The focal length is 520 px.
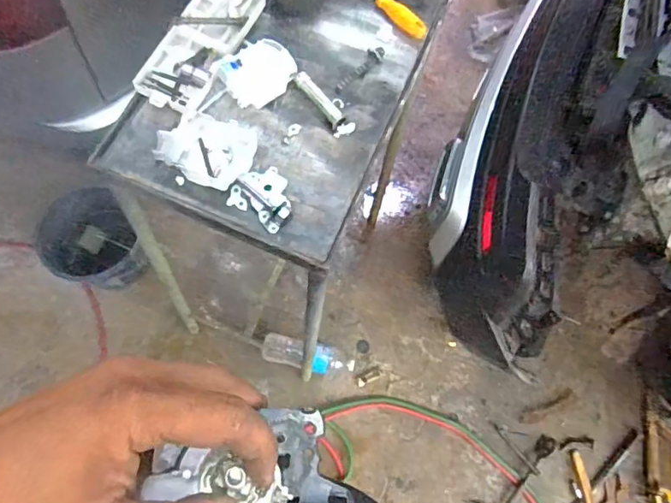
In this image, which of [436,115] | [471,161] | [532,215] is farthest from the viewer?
[436,115]

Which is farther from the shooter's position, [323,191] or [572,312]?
[572,312]

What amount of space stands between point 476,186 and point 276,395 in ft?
2.452

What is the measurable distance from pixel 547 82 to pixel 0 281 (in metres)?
1.452

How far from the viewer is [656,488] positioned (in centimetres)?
136.1

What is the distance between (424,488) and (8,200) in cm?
141.4

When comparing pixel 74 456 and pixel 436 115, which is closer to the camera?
pixel 74 456

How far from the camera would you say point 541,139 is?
1.106 meters

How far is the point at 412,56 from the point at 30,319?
1.256m

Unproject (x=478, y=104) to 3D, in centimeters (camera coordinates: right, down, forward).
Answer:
(35.4, -36.6, 131.0)

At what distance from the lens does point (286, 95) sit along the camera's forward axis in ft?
2.260

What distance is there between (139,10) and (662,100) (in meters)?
1.046

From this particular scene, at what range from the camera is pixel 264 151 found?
652 millimetres

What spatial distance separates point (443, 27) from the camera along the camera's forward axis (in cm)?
181.8

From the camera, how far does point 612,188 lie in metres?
1.047

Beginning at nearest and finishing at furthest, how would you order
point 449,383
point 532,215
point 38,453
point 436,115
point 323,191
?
point 38,453, point 323,191, point 532,215, point 449,383, point 436,115

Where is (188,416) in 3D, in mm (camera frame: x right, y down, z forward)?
(-65, 73, 229)

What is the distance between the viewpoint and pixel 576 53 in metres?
1.122

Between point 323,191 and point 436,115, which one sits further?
point 436,115

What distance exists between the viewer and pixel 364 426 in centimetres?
134.9

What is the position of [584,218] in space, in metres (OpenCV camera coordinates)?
(0.508, -0.068, 1.096)

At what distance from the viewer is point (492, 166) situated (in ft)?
3.841

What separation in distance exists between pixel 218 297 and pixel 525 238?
774 mm
